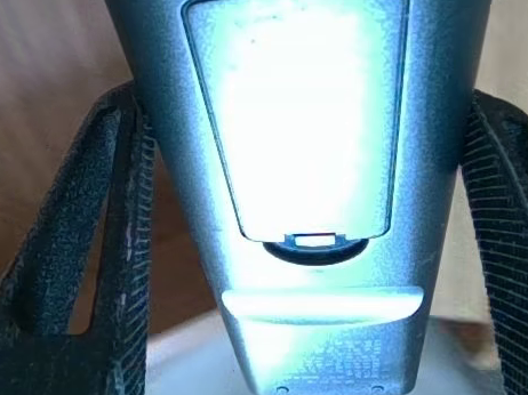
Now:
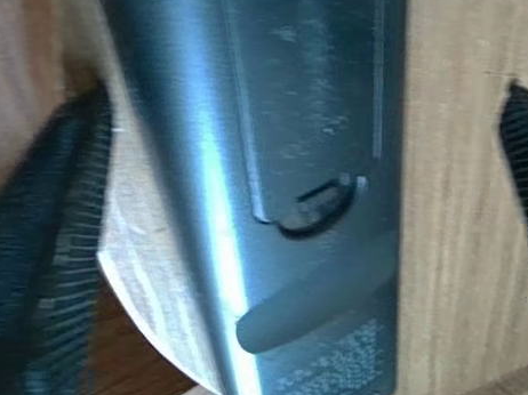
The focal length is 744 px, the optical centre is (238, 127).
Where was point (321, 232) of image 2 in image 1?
moved
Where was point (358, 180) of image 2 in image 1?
moved
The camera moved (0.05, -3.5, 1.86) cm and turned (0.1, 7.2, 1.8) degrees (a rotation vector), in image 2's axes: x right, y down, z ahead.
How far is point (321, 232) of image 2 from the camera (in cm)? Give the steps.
Same point in image 1: it moved, so can't triangulate
Depth ~ 13.7 cm
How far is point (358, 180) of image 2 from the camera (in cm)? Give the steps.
Same point in image 1: it moved, so can't triangulate
Depth ~ 13.3 cm
